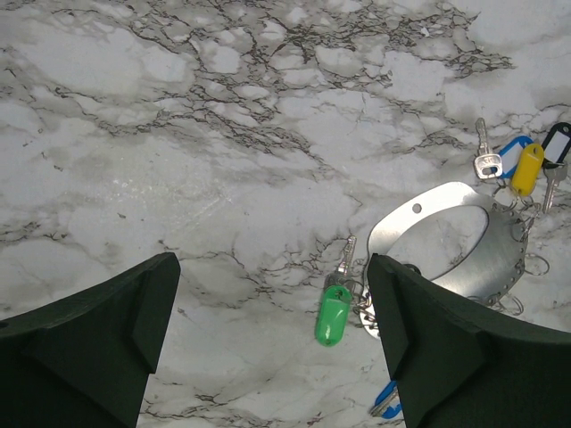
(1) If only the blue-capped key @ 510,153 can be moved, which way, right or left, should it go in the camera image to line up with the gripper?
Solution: Left.
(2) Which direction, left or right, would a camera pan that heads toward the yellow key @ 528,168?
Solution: Right.
